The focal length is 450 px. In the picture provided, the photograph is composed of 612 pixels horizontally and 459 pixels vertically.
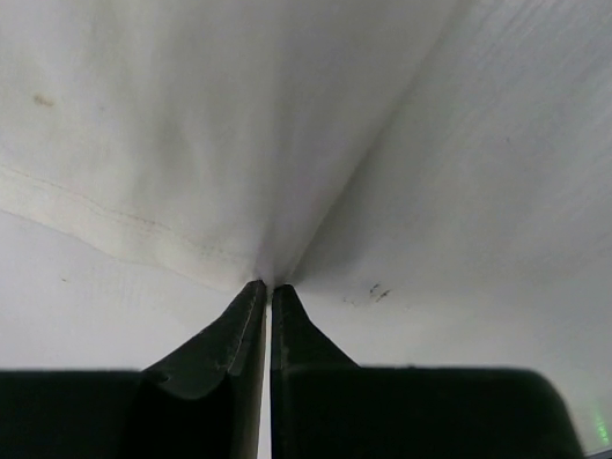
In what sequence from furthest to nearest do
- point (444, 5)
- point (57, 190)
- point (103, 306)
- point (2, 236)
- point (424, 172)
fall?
point (103, 306) > point (2, 236) > point (57, 190) > point (424, 172) > point (444, 5)

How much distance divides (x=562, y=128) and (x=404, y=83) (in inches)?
1.37

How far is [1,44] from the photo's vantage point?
101 millimetres

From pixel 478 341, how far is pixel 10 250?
0.561 feet

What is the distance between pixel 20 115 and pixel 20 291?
0.323ft

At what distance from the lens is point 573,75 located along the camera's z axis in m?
0.09

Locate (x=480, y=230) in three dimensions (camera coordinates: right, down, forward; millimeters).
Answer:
(46, 0, 121)

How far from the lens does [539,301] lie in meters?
0.14

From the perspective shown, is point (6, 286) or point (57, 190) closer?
point (57, 190)

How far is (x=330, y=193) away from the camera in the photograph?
0.391 feet

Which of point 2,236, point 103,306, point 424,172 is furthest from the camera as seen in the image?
point 103,306

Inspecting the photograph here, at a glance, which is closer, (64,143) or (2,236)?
(64,143)

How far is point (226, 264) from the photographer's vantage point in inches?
5.81

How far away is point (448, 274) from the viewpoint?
0.441 ft

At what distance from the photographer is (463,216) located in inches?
4.65

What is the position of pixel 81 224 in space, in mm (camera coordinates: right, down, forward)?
(-73, -2, 144)

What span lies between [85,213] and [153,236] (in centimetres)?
2.2

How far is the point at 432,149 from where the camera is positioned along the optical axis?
0.10 m

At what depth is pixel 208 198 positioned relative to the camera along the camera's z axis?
0.13 m

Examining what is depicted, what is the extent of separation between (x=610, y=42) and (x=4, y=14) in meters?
0.12

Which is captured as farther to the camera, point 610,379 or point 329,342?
point 610,379

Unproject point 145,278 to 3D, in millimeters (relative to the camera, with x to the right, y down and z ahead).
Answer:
(-58, 18, 161)

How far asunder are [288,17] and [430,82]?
31 mm
